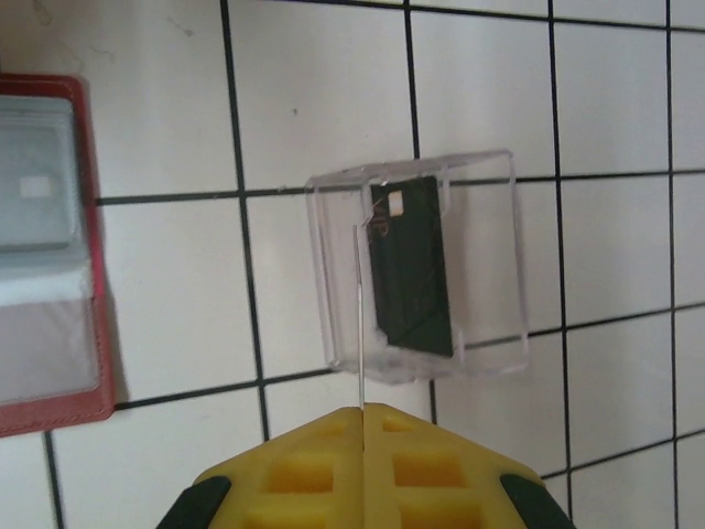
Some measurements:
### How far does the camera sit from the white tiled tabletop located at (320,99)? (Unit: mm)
approx. 232 millimeters

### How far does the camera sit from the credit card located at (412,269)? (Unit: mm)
approx. 211 millimeters

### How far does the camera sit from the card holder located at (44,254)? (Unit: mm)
approx. 191 millimeters

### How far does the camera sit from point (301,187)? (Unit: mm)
approx. 232 millimeters

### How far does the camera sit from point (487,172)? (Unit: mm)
approx. 265 millimeters

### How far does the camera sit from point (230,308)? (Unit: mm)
approx. 225 millimeters

